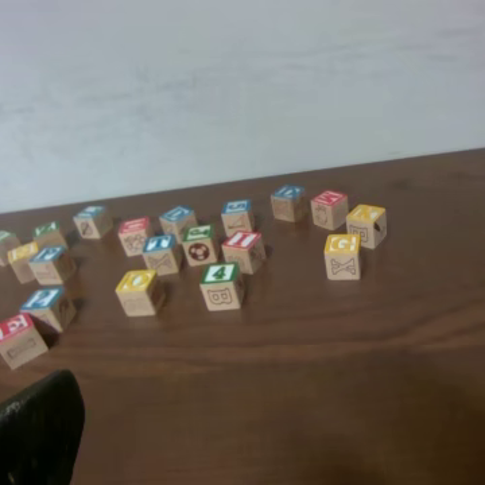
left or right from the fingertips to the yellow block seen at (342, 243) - Right
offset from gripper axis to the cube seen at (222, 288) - Left by 61 millimetres, down by 123 millimetres
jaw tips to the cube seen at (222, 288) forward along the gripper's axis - 253 millimetres
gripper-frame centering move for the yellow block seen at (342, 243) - Right by 44 millimetres, down by 95 millimetres
